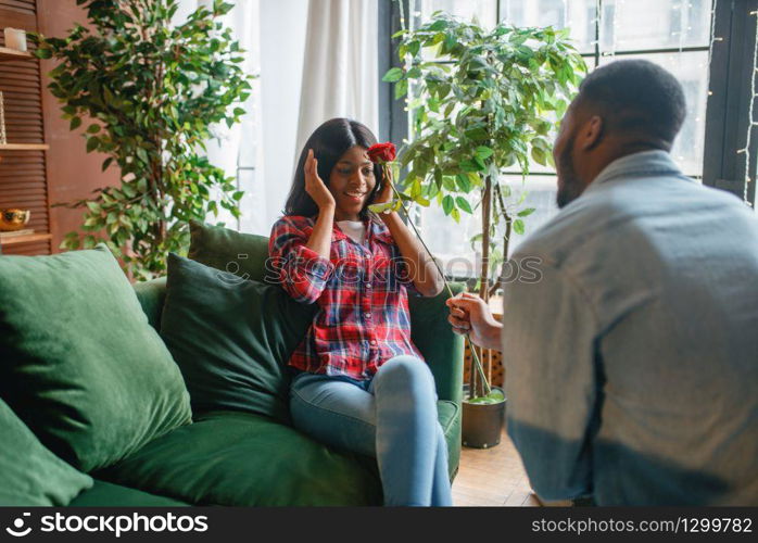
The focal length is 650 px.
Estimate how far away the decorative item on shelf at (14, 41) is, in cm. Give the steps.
Endpoints: (15, 28), (15, 50)
Real size ~ 8.4 cm
Size in pixels = 50 - 28 = 22 px
Depth = focal length * real size / size in pixels = 650 * 8.4 / 22 = 248.2 cm
